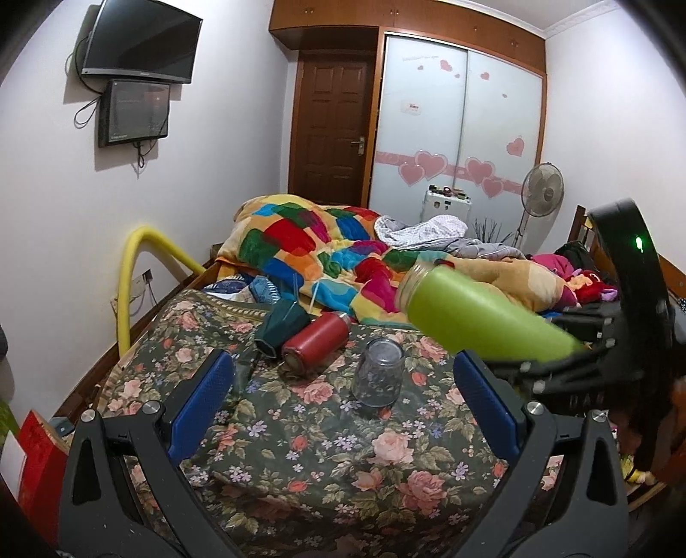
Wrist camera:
Judge whether the spot at pixel (139, 127) lies more than 50cm away from the camera. (yes/no)
Yes.
Measure the straight-line distance from the spot at pixel (528, 113) to the spot at pixel (311, 349). (in centimeters)
257cm.
camera to the spot at pixel (362, 403) distance pls
(in centimeters)
35cm.
Where along the depth axis is the spot at pixel (218, 288), counting from the camera? (in centimeters)
76cm.
Distance of the spot at pixel (136, 317) relative to the spot at pixel (162, 225)? (in centimeters)
51cm.
Looking at this photo, what's the depth of the spot at pixel (136, 317)? (in centimeters)
105cm.
